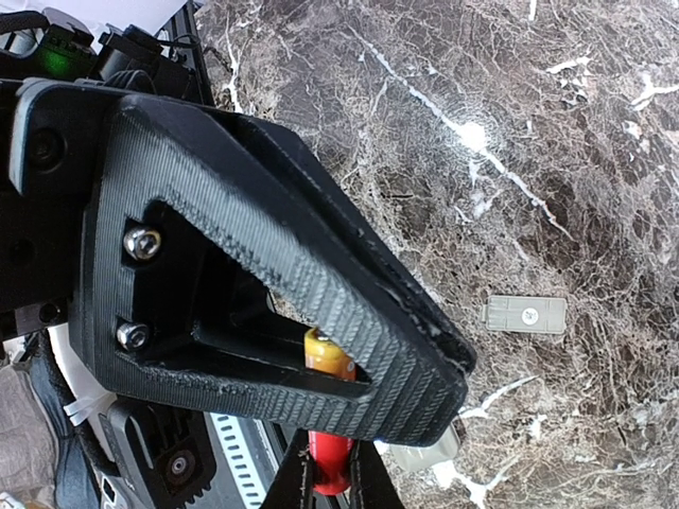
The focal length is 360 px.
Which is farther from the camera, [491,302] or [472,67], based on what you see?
[472,67]

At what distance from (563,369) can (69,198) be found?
0.886 feet

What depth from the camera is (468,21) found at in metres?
0.255

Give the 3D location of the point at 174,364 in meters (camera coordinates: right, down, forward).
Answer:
(-0.032, 0.022, 0.068)

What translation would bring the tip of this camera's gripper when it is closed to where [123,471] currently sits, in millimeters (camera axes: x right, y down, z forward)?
(-75, 26, 7)

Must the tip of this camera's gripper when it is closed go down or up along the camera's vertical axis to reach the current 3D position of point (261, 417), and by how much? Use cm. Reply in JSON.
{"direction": "up", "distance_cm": 2.1}

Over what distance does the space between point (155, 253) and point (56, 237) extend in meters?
0.025

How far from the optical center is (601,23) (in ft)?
0.646

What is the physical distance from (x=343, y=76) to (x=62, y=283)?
0.307 meters

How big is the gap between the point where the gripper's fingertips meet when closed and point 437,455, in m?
0.170

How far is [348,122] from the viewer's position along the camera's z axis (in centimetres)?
30.3

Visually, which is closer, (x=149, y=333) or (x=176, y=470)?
(x=149, y=333)

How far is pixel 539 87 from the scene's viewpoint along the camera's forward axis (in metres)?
0.225

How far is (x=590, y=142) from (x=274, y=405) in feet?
0.870

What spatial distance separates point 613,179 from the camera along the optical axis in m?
0.196

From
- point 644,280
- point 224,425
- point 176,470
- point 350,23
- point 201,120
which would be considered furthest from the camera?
point 224,425

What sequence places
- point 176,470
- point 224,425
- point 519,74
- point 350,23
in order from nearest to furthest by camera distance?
point 176,470 → point 519,74 → point 350,23 → point 224,425

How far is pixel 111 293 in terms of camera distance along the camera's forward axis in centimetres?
6.3

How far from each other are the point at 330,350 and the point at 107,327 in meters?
0.047

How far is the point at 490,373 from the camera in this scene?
0.748 ft

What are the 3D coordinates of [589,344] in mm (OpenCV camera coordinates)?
(174, 59, 196)

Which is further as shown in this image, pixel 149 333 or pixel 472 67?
pixel 472 67

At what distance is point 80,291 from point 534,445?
0.273 metres

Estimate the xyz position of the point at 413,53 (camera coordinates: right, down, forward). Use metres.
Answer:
(0.073, -0.176, 0.278)

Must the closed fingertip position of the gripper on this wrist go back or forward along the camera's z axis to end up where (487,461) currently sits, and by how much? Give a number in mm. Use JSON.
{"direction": "forward", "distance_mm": 125}

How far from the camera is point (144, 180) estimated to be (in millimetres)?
55

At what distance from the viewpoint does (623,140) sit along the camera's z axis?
19.2 centimetres
